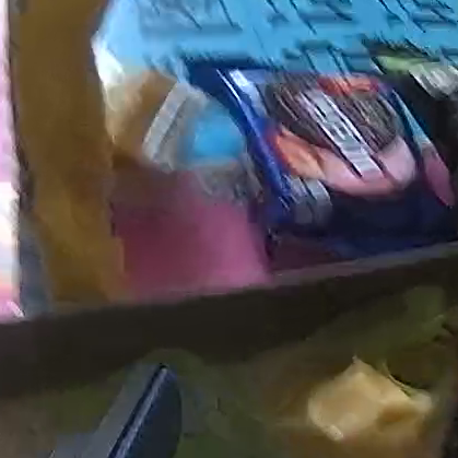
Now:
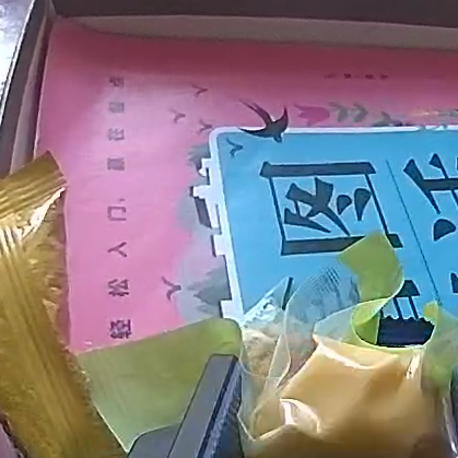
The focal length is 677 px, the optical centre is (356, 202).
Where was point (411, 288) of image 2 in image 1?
[246, 56]
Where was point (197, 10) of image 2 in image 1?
out of view
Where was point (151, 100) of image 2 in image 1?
out of view
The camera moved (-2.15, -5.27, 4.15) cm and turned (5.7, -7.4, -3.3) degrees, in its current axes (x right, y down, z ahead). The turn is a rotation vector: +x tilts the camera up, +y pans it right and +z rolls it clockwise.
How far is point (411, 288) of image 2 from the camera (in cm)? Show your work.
In image 1: (246, 56)
Lens distortion: small
With the camera's turn undone = (246, 56) rotated by (-5.7, 7.4, 3.3) degrees = (342, 123)
Shift in y = 123 - 288 = -165 px
Pixels from centre = 123 - 202 = -79 px
Depth = (focal length * move down - pixels from centre * move ahead) / shift = (677 * (-5.27) - (-79) * 4.15) / (-165) = (-3567.79 - (-327.85)) / (-165) = -3239.94 / (-165) = 19.6 cm
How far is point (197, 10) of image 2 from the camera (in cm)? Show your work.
In image 1: out of view, so can't triangulate
Estimated depth ~ 24.3 cm
